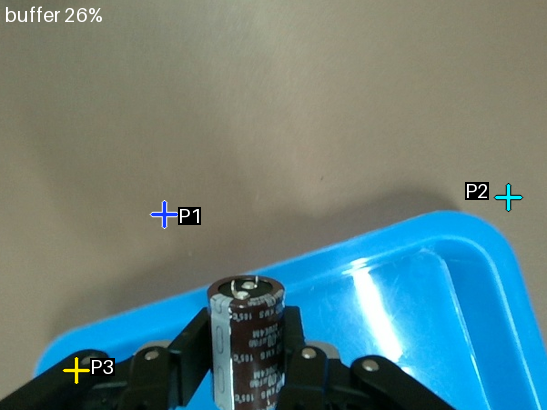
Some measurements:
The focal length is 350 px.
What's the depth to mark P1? I'd say 211 mm.
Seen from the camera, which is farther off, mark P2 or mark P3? I think mark P2.
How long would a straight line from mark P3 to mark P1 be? Estimated: 114 mm.
